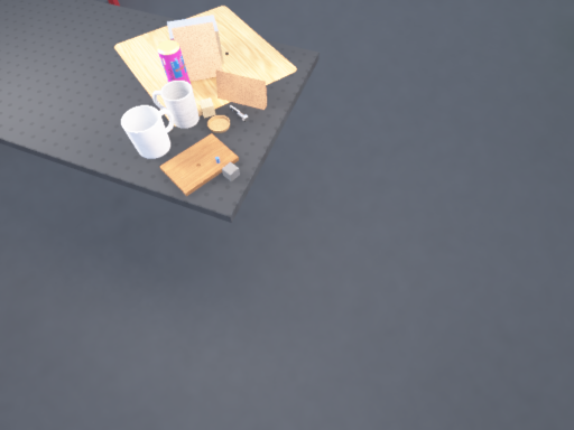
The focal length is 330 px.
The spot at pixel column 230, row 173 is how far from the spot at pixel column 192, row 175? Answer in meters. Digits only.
0.09
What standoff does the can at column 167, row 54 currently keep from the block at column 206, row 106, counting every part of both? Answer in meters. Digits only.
0.06
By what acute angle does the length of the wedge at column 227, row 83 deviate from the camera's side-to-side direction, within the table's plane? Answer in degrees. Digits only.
19
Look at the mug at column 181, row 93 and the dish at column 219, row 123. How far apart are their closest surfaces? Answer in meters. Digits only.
0.03
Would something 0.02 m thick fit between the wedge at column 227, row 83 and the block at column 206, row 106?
Yes
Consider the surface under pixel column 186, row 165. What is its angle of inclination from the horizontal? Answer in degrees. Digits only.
0
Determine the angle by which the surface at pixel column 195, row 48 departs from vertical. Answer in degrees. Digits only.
23
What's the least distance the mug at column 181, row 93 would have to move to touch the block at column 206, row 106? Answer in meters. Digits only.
0.01
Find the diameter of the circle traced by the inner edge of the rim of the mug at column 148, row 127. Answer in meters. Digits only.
0.08
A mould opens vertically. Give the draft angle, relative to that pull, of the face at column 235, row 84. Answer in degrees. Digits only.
15
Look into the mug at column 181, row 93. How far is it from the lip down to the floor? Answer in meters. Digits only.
0.08
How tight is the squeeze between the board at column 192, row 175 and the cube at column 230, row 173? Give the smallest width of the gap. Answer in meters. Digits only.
0.01
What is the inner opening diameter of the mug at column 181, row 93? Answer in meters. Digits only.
0.07
